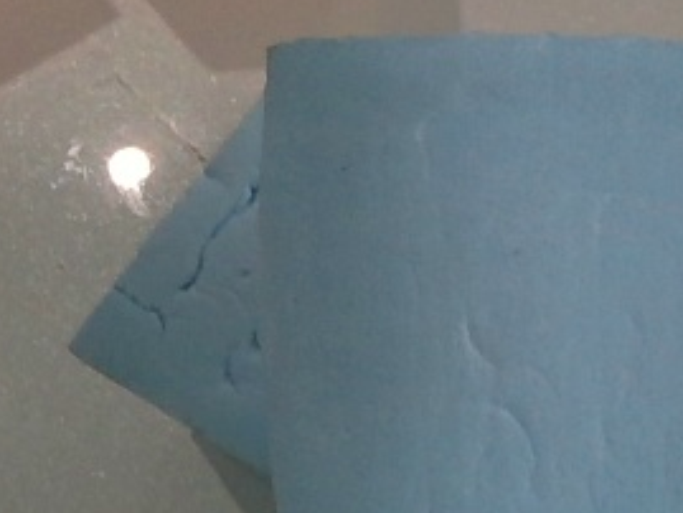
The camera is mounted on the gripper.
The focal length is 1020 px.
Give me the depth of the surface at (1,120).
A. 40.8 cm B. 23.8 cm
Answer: B.
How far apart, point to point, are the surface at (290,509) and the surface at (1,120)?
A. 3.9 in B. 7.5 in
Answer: B.
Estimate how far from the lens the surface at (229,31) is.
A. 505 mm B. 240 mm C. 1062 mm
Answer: B.
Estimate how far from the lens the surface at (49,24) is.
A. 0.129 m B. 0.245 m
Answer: B.
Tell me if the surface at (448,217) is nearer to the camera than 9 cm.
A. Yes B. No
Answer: A.
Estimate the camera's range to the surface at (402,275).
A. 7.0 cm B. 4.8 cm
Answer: A.
